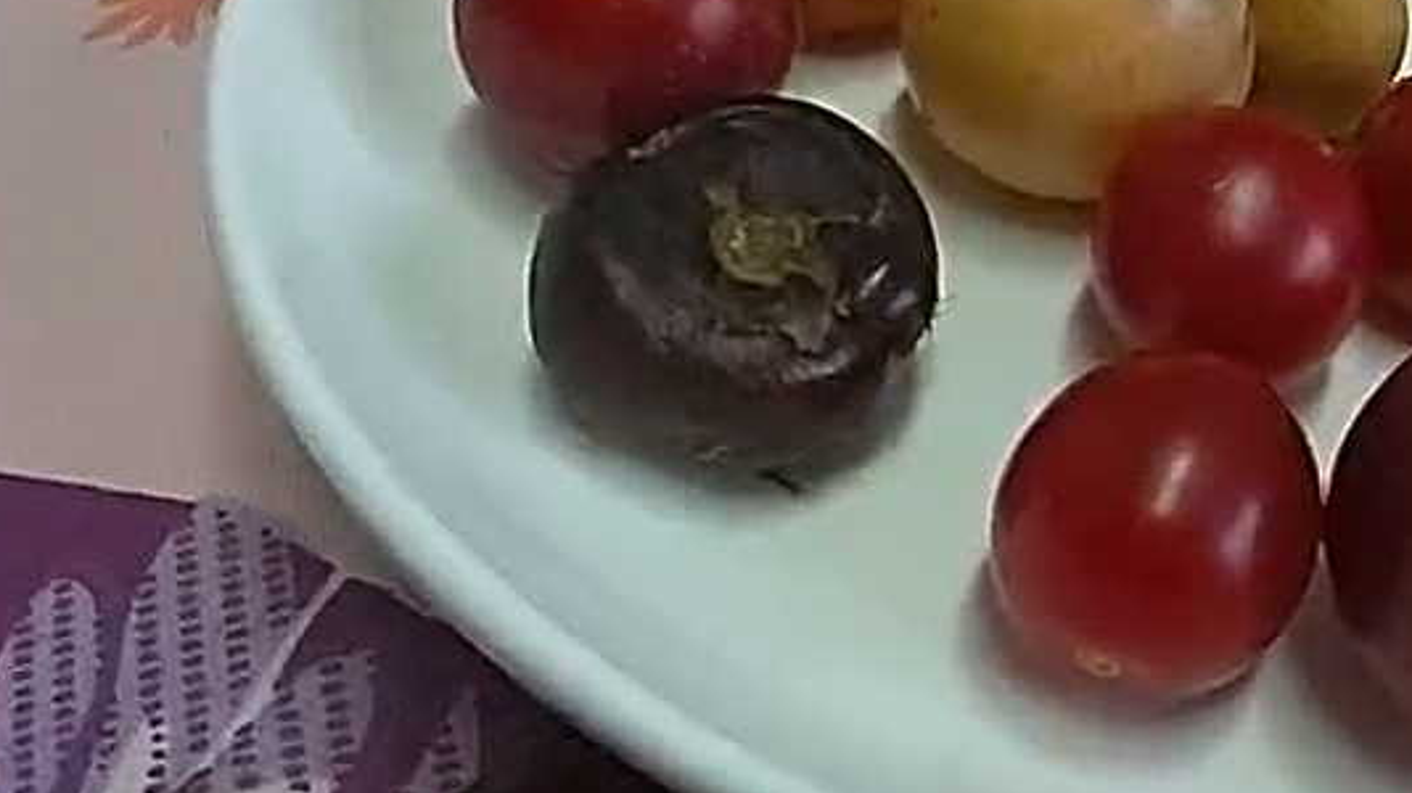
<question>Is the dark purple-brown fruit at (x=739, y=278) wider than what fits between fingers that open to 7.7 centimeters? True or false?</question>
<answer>false</answer>
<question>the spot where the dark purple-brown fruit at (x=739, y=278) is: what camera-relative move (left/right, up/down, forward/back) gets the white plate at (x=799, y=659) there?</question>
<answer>left: 0.5 centimeters, up: 3.6 centimeters, forward: 0.5 centimeters</answer>
